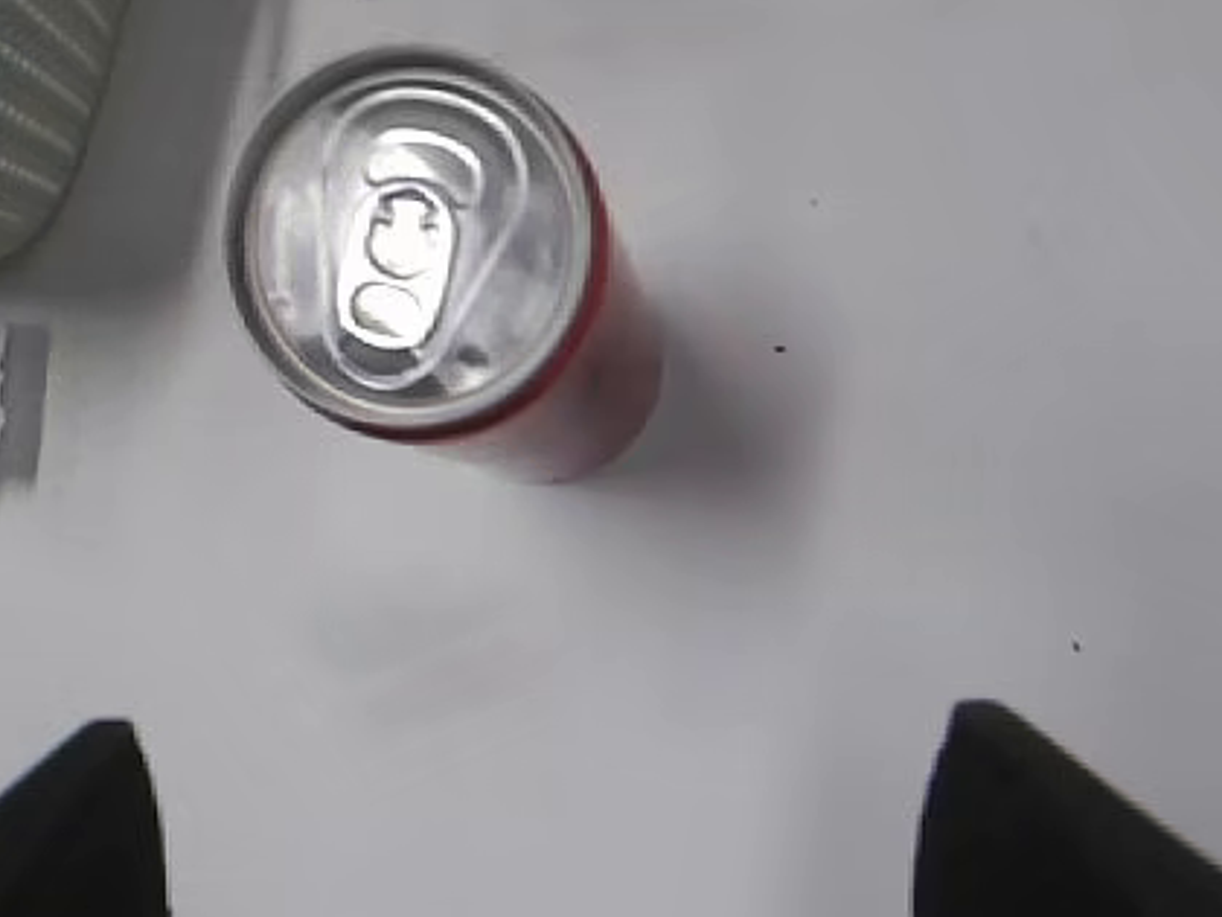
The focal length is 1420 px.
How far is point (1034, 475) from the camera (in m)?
0.323
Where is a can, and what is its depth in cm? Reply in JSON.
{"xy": [432, 280], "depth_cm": 20.7}
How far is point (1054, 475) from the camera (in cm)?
32.2
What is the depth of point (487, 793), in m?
0.340
